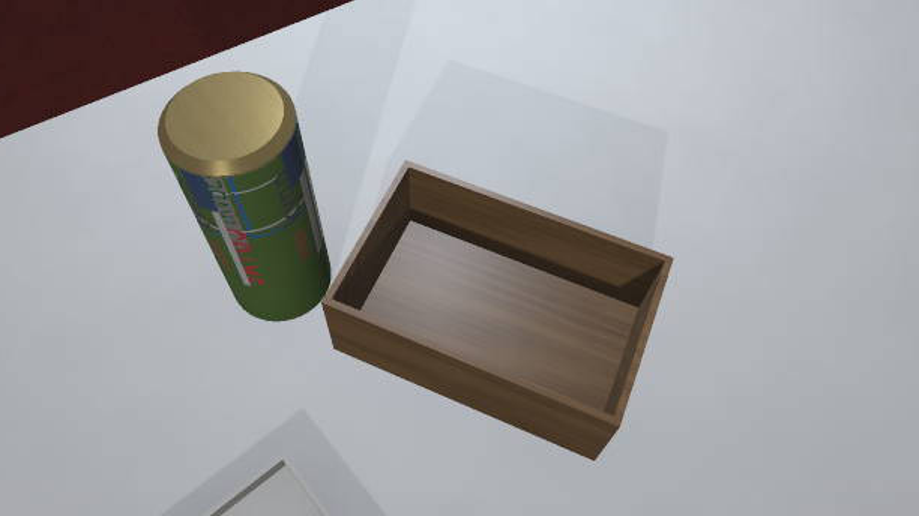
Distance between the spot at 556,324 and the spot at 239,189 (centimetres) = 18.2
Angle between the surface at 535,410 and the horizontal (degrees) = 90
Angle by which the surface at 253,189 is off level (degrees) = 90
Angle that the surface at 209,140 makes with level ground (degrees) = 0
